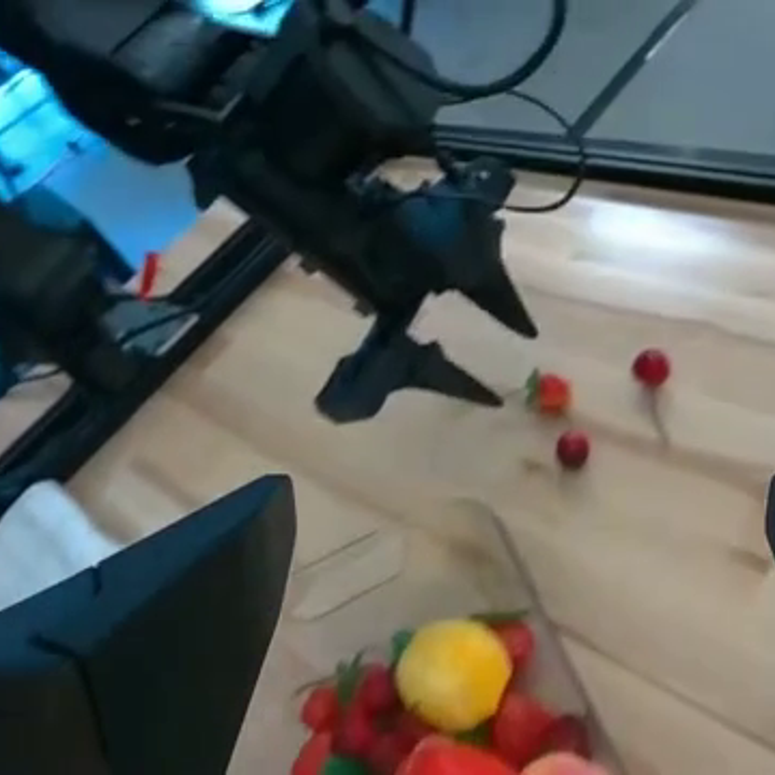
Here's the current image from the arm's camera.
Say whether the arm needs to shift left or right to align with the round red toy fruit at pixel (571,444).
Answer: Confirmed: right.
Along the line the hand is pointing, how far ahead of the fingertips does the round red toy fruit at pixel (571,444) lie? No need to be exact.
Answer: Close to 12 in.
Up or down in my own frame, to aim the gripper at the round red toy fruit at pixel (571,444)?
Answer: It's down.
